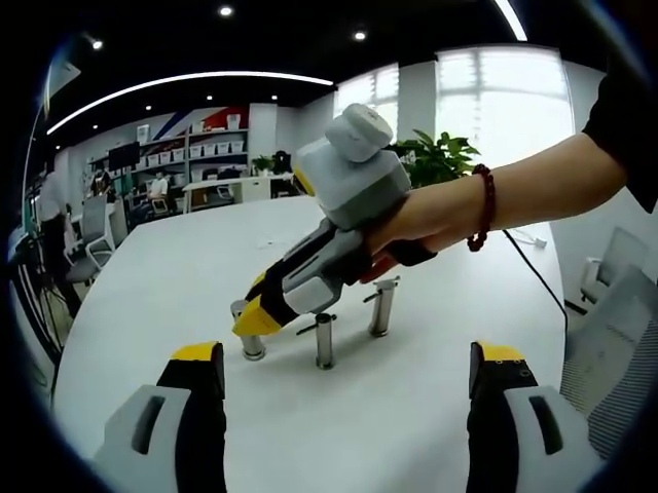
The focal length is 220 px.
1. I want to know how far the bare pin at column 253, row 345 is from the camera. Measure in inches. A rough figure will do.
about 7 in
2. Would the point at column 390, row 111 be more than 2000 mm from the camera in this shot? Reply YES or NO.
YES
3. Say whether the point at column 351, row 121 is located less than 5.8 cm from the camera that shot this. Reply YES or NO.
NO
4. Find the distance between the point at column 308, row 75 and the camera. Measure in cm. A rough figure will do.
about 344 cm
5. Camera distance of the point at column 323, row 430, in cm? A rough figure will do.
about 13 cm
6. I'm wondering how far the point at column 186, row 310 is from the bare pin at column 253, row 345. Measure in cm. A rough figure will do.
about 15 cm
